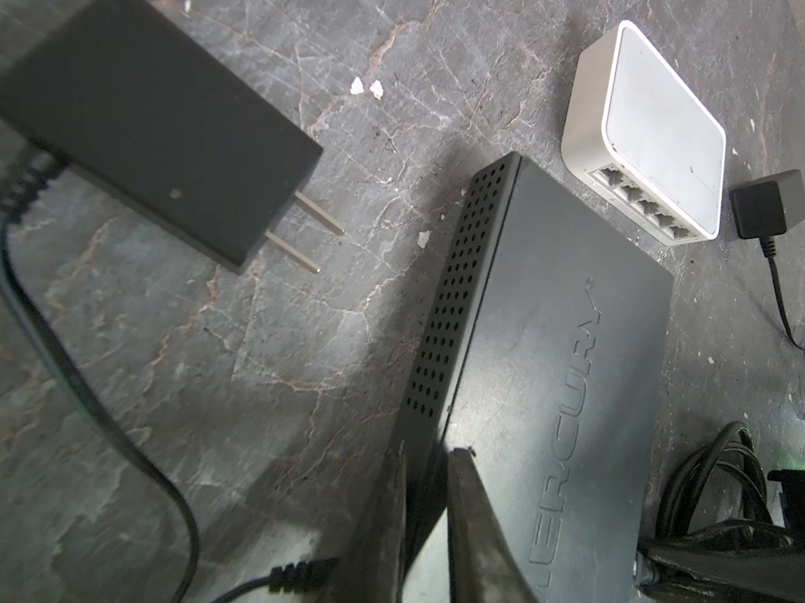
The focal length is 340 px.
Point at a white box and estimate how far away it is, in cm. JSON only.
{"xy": [642, 137], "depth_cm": 16.1}
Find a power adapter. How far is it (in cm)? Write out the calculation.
Position in the image: (117, 94)
Edges: (131, 206), (238, 78)
Span in pixels = √((238 − 131)² + (206 − 78)²) = 167 px
Actual span ≈ 3.4 cm
Distance from the camera = focal length × actual span ÷ span in pixels = 340 × 3.4 ÷ 167 = 6.9 cm
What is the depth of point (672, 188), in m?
0.170
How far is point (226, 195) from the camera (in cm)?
7.5
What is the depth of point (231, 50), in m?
0.101
